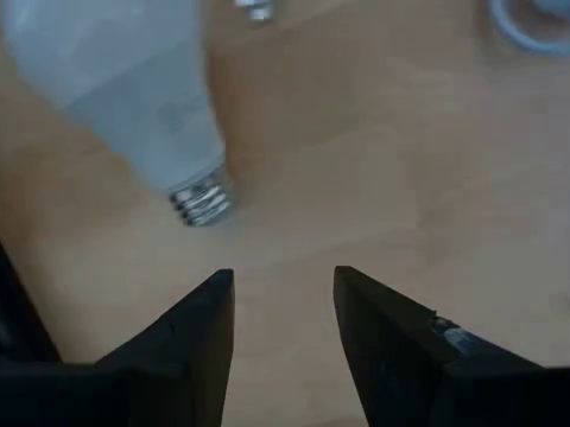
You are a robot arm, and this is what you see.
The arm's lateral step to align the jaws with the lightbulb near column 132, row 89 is 0.046m to the left.
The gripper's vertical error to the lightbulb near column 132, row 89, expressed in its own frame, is 0.052m up.
